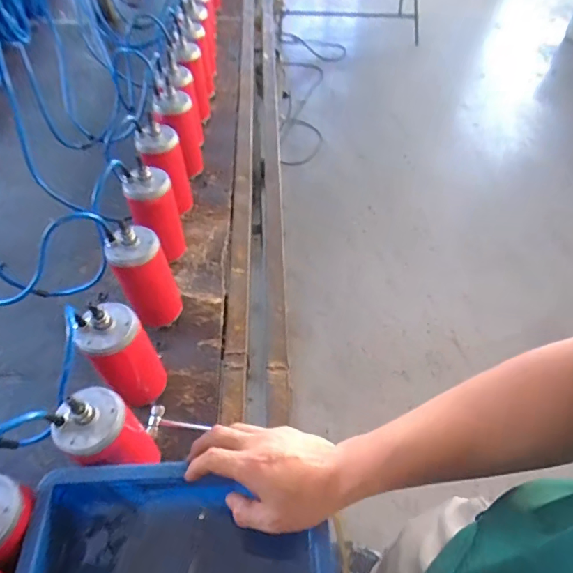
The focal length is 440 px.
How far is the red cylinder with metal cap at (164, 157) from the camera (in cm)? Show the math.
Endpoints: (137, 125), (193, 204)
True span ≈ 18.8 cm
Apparent span = √((193 − 137)² + (204 − 125)²) = 97 px
Distance from the camera = focal length × true span / apparent span = 440 × 18.8 / 97 = 85.3 cm
